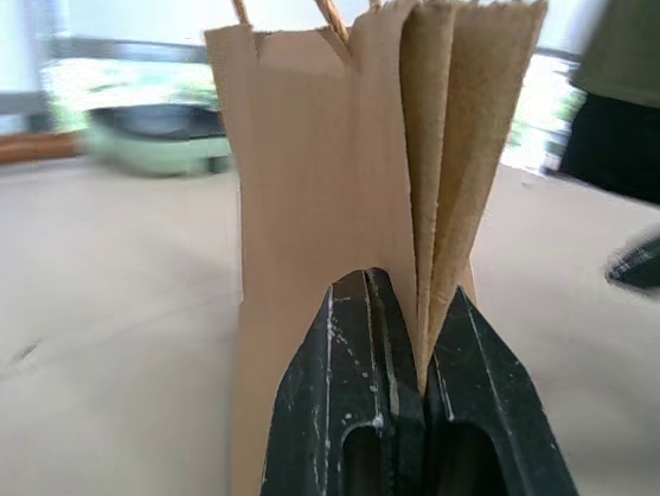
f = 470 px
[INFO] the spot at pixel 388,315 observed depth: 69 millimeters.
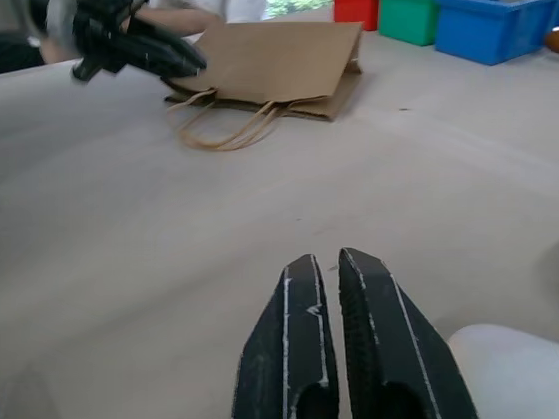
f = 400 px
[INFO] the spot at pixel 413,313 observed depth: 70 millimeters.
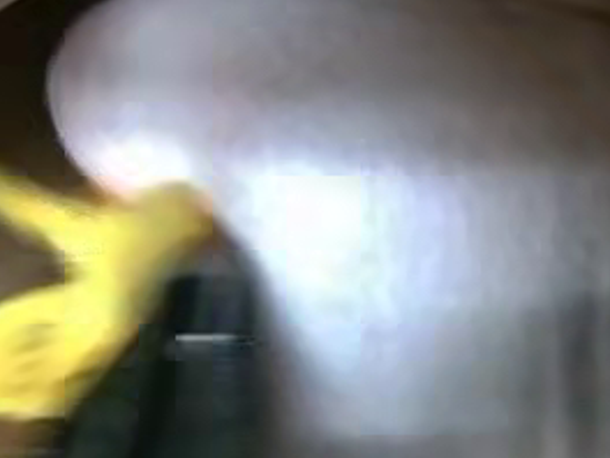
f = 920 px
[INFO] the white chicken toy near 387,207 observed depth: 90 millimeters.
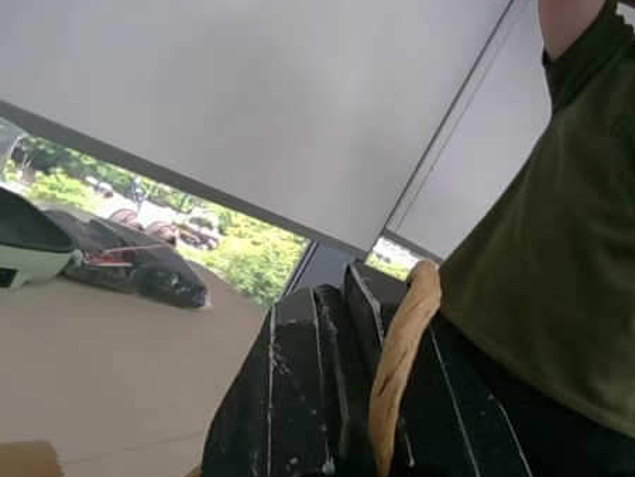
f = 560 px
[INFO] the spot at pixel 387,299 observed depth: 74 millimeters.
